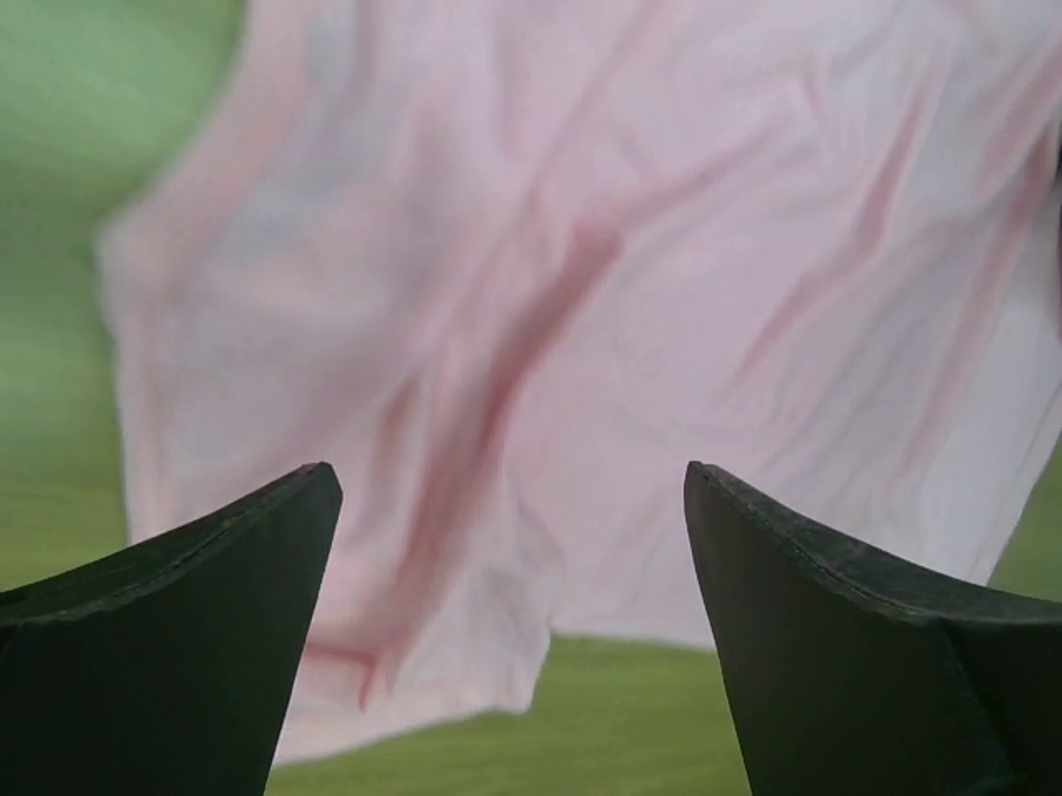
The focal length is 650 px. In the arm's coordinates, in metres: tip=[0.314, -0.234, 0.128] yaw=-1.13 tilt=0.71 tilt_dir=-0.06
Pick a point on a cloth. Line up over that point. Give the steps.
Cloth: pixel (510, 257)
Where the gripper would land: (407, 374)
Gap right in the picture ≈ 0.042 m
Gap up in the picture ≈ 0.043 m
Picture right, in the arm's axes = (cos(yaw), sin(yaw)) = (cos(-1.13), sin(-1.13)) = (0.427, -0.904)
Picture up, in the arm's axes = (-sin(yaw), cos(yaw)) = (0.904, 0.427)
Move = gap right × picture right + gap up × picture up = 0.042 × (0.427, -0.904) + 0.043 × (0.904, 0.427) = (0.057, -0.020) m
Target = tip + move = (0.314, -0.234) + (0.057, -0.020) = (0.371, -0.254) m
Length of the move = √(0.057² + (-0.020)²) = 0.060 m
Already lined up (within 0.02 m)? 0.060 ≥ 0.02, so no
